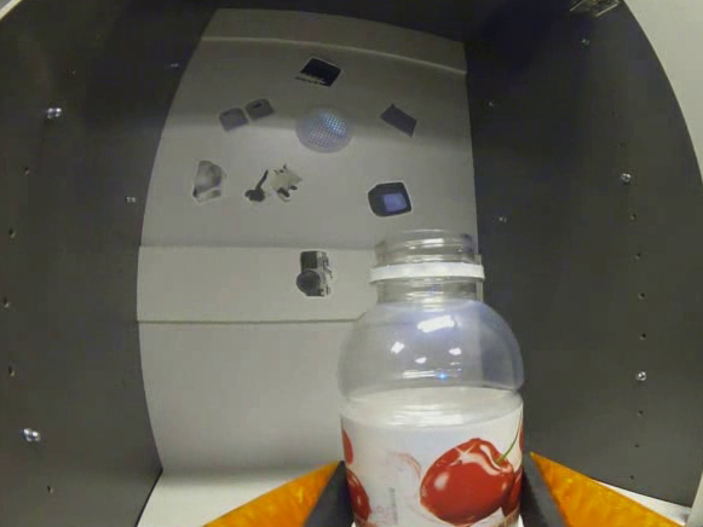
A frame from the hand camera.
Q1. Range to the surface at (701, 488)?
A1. Approximately 11.3 centimetres.

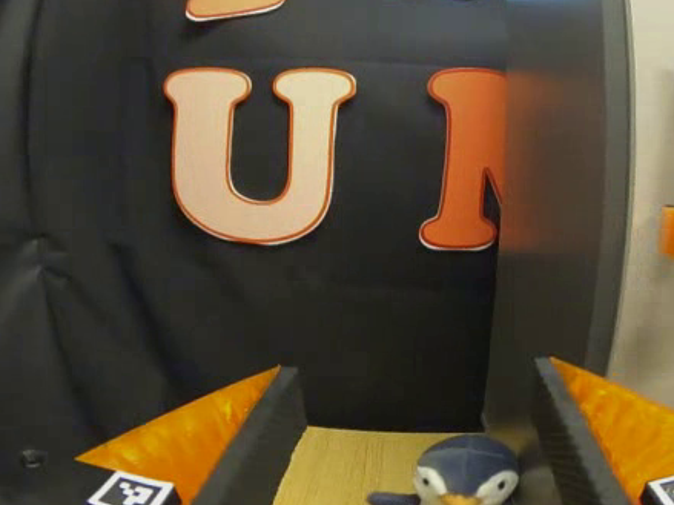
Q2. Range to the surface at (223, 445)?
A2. Approximately 11.5 centimetres.

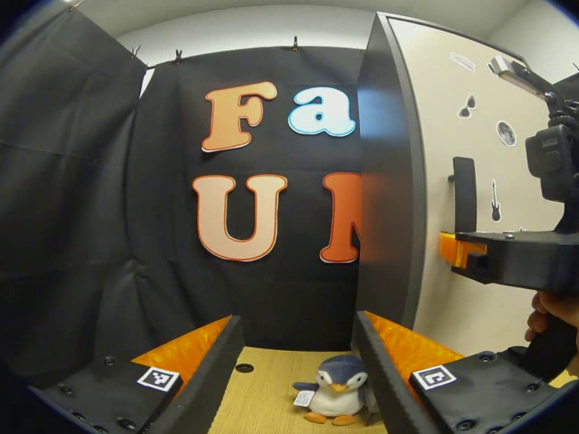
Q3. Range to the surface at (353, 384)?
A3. Approximately 33.8 centimetres.

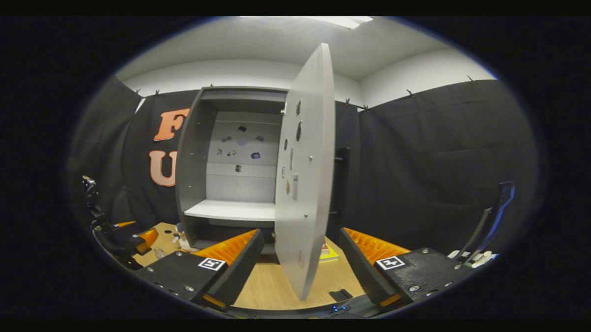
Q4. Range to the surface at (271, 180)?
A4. Approximately 89.3 centimetres.

